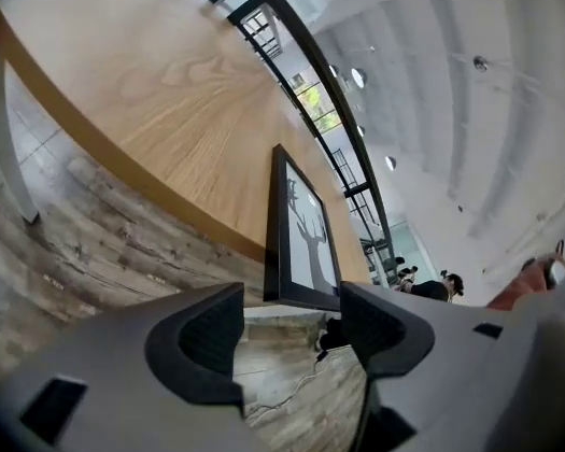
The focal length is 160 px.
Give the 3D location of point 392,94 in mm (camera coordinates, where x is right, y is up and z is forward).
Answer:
(3543, 4232, 3574)

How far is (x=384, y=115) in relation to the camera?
473.5 centimetres

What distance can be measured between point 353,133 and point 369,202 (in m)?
6.37

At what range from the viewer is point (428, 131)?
10.415 feet

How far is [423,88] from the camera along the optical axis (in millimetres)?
2345

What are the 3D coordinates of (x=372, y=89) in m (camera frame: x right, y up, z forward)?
(3.361, 5.078, 4.313)

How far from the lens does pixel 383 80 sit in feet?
11.35

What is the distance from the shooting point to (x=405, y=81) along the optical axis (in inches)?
106.88

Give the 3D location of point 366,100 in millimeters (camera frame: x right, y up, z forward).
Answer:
(3519, 5272, 5150)

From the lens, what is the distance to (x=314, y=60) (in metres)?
0.55

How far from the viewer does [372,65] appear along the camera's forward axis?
3.35 m

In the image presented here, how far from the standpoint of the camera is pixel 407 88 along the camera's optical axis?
9.333ft

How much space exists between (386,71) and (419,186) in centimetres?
424.8

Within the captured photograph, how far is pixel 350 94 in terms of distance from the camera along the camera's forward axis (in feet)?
17.55
